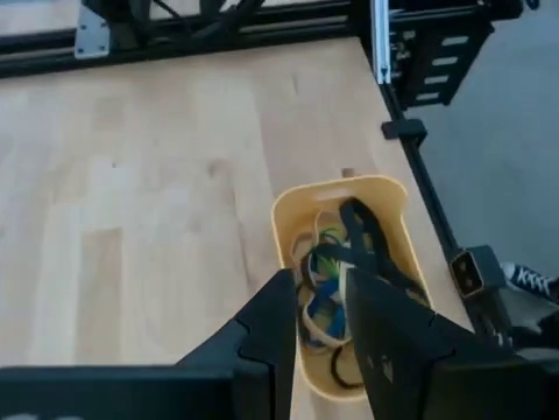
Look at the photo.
<question>Which way is the orange-yellow bin at (379, 190) from the fingertips, left or right, and how far, in millimetres?</question>
<answer>90 mm to the right.</answer>
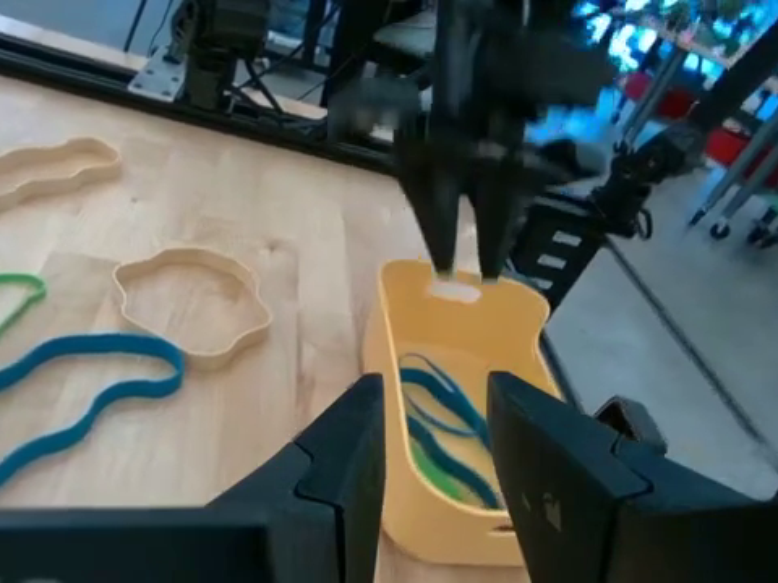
<question>Which way is the orange-yellow bin at (478, 334) from the fingertips, left or right, and how far, in millimetres?</question>
<answer>67 mm to the right.</answer>
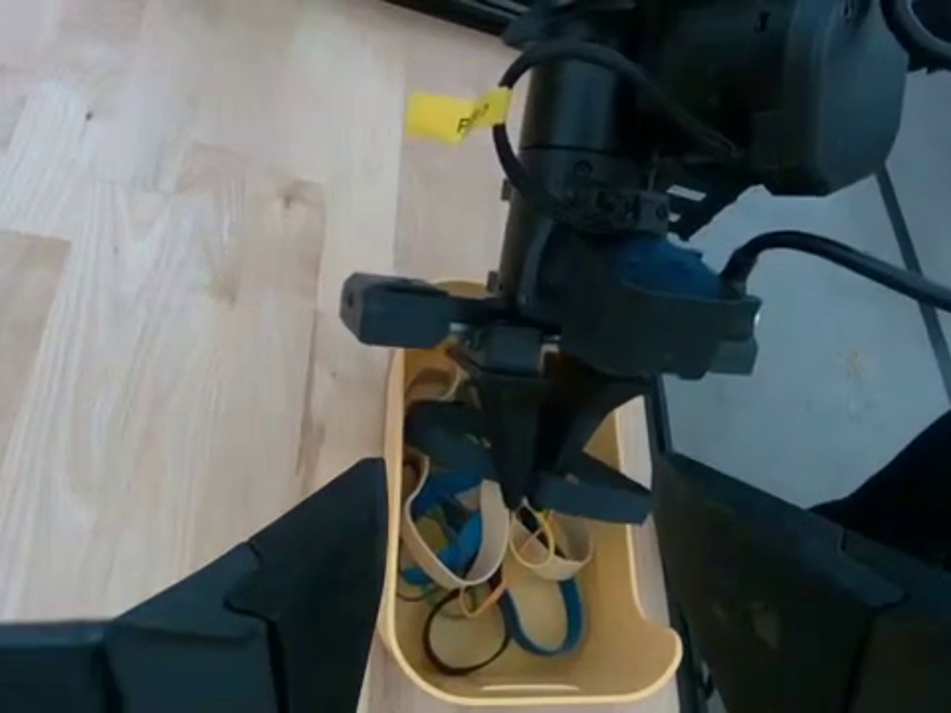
<question>Which way is the orange-yellow bin at (621, 664) from the fingertips, left or right, and how far, in millimetres?</question>
<answer>68 mm to the right.</answer>
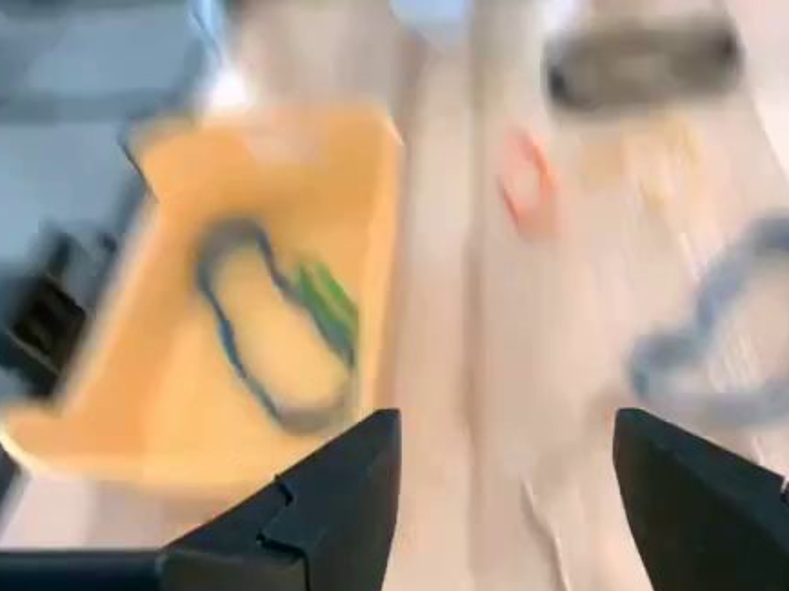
<question>Which way is the orange-yellow bin at (157, 424) from the fingertips, left or right, and how far, in millimetres?</question>
<answer>159 mm to the left.</answer>
